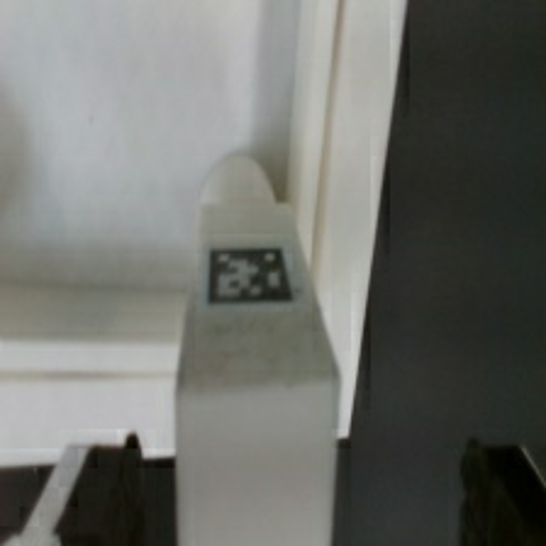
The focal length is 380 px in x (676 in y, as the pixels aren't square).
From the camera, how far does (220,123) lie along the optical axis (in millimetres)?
151

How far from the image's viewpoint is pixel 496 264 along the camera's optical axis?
0.190 meters

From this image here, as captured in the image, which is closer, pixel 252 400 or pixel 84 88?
pixel 252 400

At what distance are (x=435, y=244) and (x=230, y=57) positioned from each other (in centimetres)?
10.6

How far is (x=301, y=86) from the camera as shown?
5.54 inches

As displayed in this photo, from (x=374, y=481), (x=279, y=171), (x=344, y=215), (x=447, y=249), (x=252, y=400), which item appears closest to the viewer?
(x=252, y=400)

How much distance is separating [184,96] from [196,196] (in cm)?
2.3

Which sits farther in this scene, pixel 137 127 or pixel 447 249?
pixel 447 249

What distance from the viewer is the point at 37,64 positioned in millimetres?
137

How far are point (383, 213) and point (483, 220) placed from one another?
5.1 cm

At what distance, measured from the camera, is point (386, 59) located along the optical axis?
0.418ft

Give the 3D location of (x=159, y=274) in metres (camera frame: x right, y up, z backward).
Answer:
(-0.049, -0.001, -0.162)

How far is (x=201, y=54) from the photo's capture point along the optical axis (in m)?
0.144

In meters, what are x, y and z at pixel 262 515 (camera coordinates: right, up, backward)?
(-0.003, -0.029, -0.079)

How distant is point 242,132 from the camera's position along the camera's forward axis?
15.4 centimetres

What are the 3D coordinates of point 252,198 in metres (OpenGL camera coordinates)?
(-0.010, 0.016, -0.151)

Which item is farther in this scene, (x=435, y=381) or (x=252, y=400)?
(x=435, y=381)

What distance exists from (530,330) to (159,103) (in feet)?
0.638

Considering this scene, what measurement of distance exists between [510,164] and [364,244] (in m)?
0.086

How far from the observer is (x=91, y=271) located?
15.7 cm

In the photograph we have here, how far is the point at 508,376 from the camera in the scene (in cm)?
20.9

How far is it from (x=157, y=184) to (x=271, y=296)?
7.8cm

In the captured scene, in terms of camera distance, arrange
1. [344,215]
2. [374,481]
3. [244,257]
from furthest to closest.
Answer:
1. [374,481]
2. [344,215]
3. [244,257]
